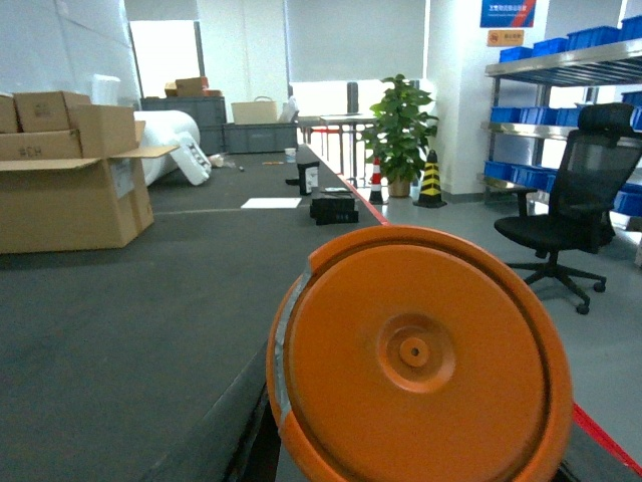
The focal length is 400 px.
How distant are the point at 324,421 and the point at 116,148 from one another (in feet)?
4.060

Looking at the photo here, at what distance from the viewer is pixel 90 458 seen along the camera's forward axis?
458mm

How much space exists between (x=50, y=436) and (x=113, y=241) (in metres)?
0.719

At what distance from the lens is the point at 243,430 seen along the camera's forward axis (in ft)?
0.211

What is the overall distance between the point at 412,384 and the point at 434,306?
13 mm

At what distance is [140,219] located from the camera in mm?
1249

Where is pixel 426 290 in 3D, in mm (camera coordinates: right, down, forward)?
(16, 7, 67)

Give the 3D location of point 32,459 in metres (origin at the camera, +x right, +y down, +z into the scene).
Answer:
(-0.338, 0.239, 0.459)

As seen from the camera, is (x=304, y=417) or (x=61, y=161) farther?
(x=61, y=161)

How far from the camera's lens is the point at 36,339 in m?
0.697

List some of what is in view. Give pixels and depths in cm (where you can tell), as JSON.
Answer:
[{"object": "potted plant", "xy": [401, 125]}, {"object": "orange cap", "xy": [416, 363], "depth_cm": 6.6}]

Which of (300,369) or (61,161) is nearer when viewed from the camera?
(300,369)

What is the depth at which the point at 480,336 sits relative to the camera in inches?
2.58

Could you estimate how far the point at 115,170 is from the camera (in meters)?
1.095

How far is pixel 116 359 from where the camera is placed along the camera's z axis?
63.7 cm

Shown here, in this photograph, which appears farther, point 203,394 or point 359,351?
point 203,394

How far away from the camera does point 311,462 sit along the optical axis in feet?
0.212
